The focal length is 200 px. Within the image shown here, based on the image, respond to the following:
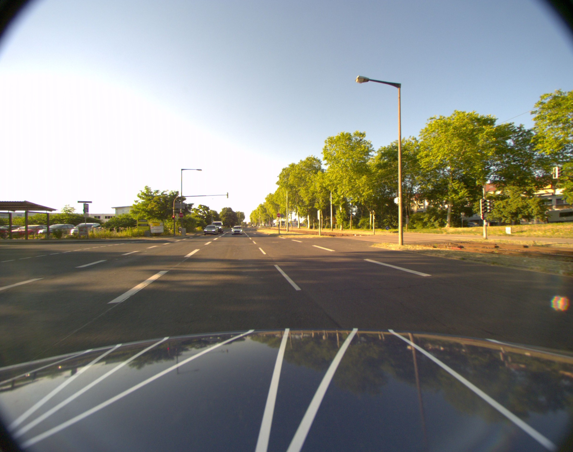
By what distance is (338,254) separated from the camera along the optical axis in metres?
10.7

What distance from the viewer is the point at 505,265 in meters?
6.91

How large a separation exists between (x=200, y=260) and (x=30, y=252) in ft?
38.9

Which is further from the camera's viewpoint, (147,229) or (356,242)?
(147,229)

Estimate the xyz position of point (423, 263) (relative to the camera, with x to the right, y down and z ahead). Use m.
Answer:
(5.48, 1.44, 8.15)

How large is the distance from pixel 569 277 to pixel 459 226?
1709 inches

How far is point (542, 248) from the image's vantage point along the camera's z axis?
1164 centimetres

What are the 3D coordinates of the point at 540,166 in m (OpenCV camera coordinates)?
(38.18, -9.36, 30.40)

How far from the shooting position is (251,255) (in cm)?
1097

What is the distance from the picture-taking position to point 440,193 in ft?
133

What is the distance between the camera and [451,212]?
115 ft

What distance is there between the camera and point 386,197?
187 ft

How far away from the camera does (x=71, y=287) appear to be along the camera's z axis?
5.69 meters

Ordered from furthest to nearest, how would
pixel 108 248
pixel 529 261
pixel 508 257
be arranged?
pixel 108 248 > pixel 508 257 > pixel 529 261

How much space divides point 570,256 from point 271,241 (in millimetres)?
17820

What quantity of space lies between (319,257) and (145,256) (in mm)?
9492

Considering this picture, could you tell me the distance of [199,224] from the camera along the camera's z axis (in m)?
51.7

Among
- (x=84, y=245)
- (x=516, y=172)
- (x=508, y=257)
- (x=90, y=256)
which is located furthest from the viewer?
(x=516, y=172)

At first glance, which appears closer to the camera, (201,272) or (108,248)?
(201,272)

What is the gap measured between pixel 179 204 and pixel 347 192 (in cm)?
2979

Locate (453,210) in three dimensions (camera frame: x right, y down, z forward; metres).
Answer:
(31.30, -3.40, 37.94)

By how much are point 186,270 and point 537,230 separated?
121 ft

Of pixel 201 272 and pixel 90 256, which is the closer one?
pixel 201 272
